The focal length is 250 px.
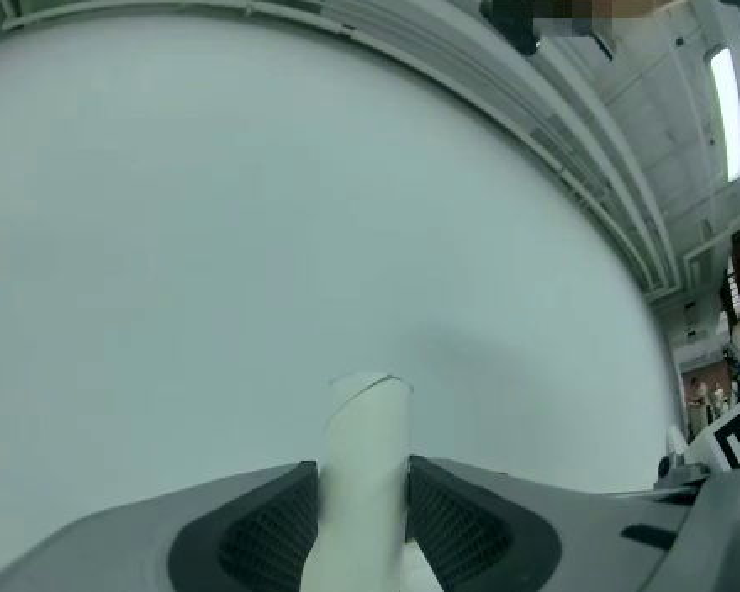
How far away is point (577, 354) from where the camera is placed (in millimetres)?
602

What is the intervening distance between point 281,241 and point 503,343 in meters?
0.413

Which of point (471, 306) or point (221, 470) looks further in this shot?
point (471, 306)

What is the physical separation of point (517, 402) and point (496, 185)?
0.708 metres

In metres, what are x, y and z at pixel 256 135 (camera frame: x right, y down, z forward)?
(-0.191, -0.288, 0.392)

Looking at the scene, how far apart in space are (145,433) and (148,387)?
0.043m

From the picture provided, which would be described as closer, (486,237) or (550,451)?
(550,451)

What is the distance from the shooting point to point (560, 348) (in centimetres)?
55.5

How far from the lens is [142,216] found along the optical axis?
0.243 m

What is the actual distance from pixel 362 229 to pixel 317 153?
182mm

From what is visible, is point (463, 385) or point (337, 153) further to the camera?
point (337, 153)

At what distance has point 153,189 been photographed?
265 mm

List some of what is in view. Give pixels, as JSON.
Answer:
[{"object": "tube", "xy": [362, 493]}]

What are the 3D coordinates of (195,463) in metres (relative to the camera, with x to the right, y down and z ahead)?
(-0.157, 0.147, 0.167)

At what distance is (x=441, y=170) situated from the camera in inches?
24.91

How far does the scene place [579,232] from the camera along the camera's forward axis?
122.0cm

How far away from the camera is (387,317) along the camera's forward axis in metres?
0.340

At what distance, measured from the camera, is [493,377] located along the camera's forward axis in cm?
38.9
